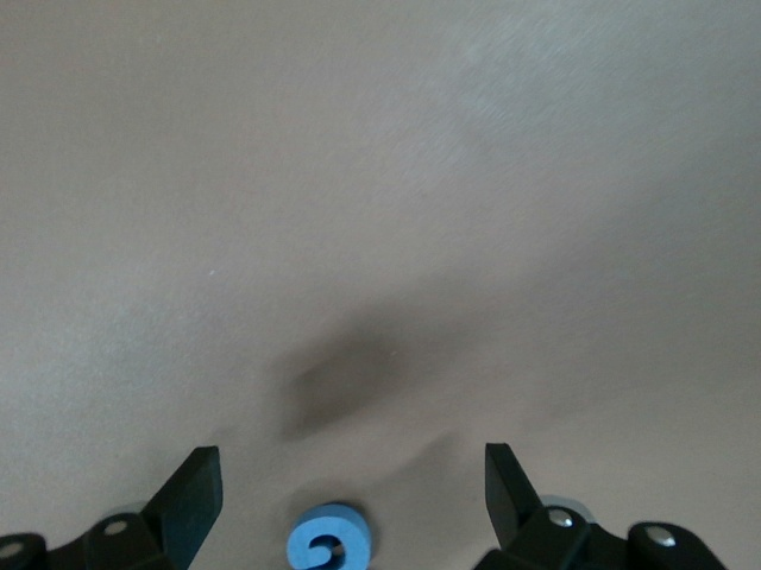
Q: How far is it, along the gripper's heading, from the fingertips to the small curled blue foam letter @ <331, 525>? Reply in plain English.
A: About 0.6 cm.
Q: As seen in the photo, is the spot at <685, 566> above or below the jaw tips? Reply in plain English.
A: In the photo, the spot at <685, 566> is below the jaw tips.
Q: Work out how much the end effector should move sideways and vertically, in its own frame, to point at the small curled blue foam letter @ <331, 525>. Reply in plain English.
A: Shift 0.9 cm left and 3.2 cm down.
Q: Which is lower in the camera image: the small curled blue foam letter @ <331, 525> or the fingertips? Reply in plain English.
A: The small curled blue foam letter @ <331, 525> is lower in the camera image.
